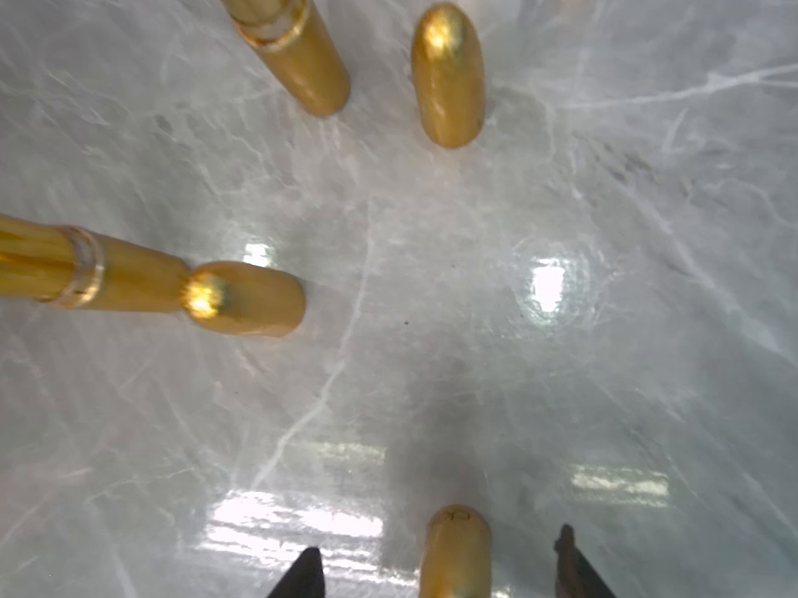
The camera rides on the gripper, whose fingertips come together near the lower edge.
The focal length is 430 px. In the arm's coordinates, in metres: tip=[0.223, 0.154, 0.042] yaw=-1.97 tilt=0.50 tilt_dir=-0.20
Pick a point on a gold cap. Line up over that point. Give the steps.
Gold cap: pixel (455, 582)
Spot straight below the gripper: (446, 557)
Error right in the picture: about 0.002 m
Error up in the picture: about -0.003 m
Picture right, in the arm's axes = (cos(yaw), sin(yaw)) = (cos(-1.97), sin(-1.97)) = (-0.389, -0.921)
Picture up, in the arm's axes = (-sin(yaw), cos(yaw)) = (0.921, -0.389)
Move = error right * picture right + error up * picture up = 0.002 * (-0.389, -0.921) + (-0.003) * (0.921, -0.389) = (-0.004, -0.001) m
Goal = tip + move = (0.223, 0.154) + (-0.004, -0.001) = (0.219, 0.153) m
Length of the move = sqrt((-0.004)^2 + (-0.001)^2) = 0.004 m
Lined up before moving (within 0.02 m)? 0.004 < 0.02, so yes
